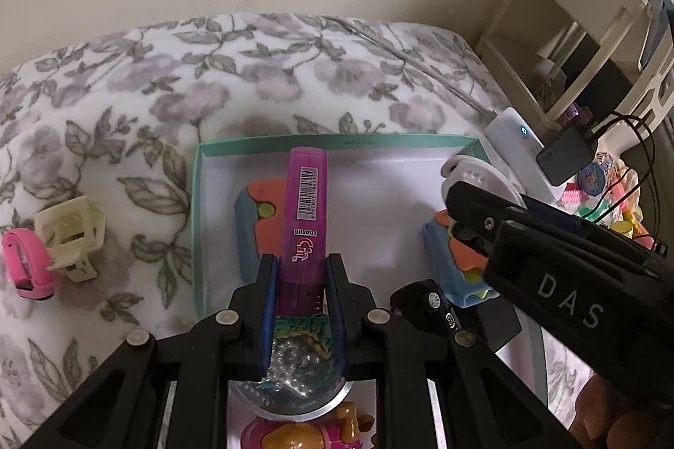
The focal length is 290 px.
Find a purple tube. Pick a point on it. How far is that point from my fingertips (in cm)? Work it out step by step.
Where the fingertips would meet: at (297, 264), depth ≈ 13.1 cm
Purple tube: at (305, 225), depth ≈ 12.4 cm
Forward = object depth − fingertip depth = 12.4 − 13.1 = -0.7 cm
Right of the fingertips ≈ 0.3 cm
Down from the fingertips ≈ -1.9 cm
Distance = √(forward² + right² + down²) = √((-0.7)² + 0.3² + (-1.9)²) = 2.0 cm
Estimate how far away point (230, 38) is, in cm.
28.1
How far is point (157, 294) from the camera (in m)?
0.159
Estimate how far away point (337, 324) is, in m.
0.082
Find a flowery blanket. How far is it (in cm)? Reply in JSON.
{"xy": [106, 119], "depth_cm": 21.3}
